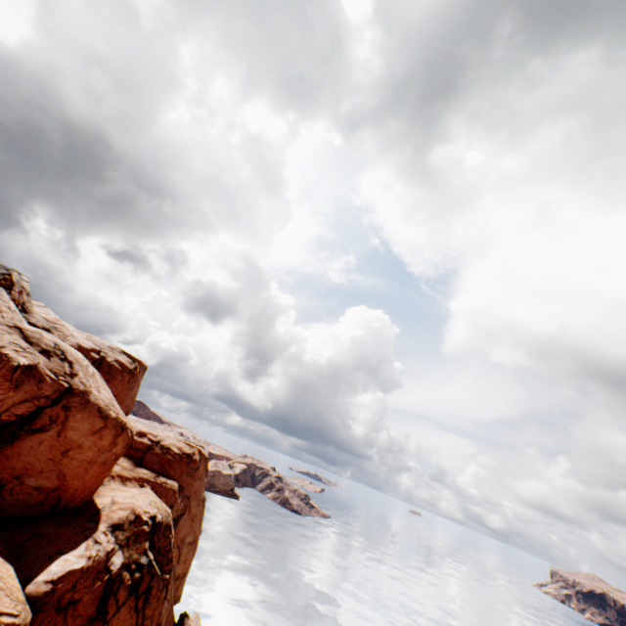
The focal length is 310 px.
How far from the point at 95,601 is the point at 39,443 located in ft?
38.9

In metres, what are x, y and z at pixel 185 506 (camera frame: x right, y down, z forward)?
(-18.81, 28.47, 46.12)

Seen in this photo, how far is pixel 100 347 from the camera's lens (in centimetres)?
3584

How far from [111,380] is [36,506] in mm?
13043

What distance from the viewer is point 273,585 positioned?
60.5 m

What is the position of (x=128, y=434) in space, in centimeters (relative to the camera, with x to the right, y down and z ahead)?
(-1787, 1181, 3034)

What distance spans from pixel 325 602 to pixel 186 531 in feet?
120

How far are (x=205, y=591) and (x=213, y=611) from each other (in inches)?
201

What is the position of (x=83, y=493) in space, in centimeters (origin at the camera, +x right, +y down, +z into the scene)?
(-1987, 1563, 2711)

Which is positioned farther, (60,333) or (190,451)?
(190,451)

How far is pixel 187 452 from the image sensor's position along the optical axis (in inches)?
1912

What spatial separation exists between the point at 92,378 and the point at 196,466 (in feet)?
85.8

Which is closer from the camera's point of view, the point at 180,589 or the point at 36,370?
the point at 36,370

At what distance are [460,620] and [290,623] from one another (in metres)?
56.3

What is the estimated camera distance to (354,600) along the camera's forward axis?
67438 millimetres

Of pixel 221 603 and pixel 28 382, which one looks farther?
pixel 221 603

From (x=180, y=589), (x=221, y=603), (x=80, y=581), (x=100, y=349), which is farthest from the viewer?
(x=221, y=603)

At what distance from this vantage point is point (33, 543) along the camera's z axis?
2202cm

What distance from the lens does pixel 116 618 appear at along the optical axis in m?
22.0

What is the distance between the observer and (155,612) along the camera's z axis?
2602 centimetres

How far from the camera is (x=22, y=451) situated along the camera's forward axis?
23609 mm

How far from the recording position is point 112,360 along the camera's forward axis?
118 ft

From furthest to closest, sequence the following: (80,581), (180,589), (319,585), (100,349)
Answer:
(319,585) → (180,589) → (100,349) → (80,581)
